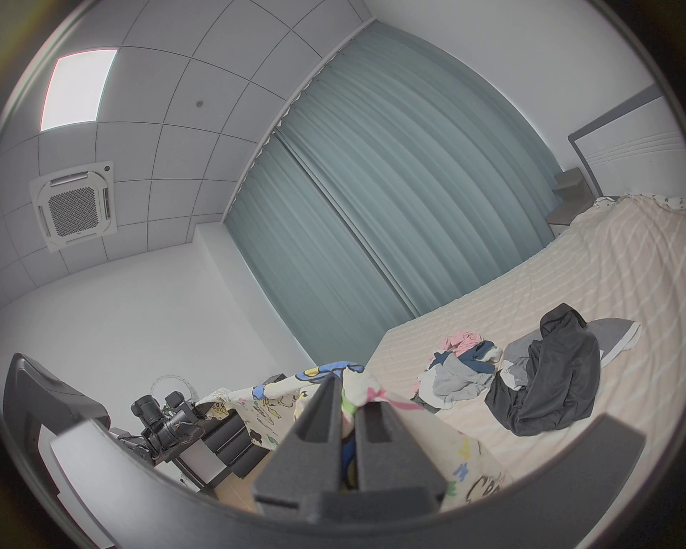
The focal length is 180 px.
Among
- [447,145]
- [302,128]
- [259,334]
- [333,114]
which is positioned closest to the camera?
[447,145]

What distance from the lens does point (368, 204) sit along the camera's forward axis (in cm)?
154.2

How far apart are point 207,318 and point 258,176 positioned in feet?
6.45

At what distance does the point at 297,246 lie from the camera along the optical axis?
203.2 cm

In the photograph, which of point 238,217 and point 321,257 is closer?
point 321,257

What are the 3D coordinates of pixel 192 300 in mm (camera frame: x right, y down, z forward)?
(-2040, 335, 2070)

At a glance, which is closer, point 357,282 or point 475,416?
point 475,416

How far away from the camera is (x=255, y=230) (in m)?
2.29

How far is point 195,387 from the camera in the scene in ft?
5.12

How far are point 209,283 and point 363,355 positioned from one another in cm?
235.9

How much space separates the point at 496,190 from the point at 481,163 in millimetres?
230

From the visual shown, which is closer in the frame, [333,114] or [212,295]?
[333,114]

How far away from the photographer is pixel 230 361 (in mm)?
2020

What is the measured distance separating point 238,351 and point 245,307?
615 millimetres

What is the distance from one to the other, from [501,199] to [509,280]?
0.65m

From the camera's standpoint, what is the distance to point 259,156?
1.95 meters

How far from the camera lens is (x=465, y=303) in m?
1.06

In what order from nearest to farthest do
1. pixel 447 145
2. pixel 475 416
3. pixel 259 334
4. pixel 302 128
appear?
pixel 475 416 < pixel 447 145 < pixel 302 128 < pixel 259 334

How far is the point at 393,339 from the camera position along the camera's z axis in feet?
4.57

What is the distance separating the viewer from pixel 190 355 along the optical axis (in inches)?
67.79

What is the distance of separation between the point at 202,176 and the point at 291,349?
96.02 inches

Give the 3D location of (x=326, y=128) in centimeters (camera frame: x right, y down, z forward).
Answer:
(-15.2, -140.4, 149.1)

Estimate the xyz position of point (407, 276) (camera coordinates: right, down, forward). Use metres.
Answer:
(0.563, 0.007, 1.563)
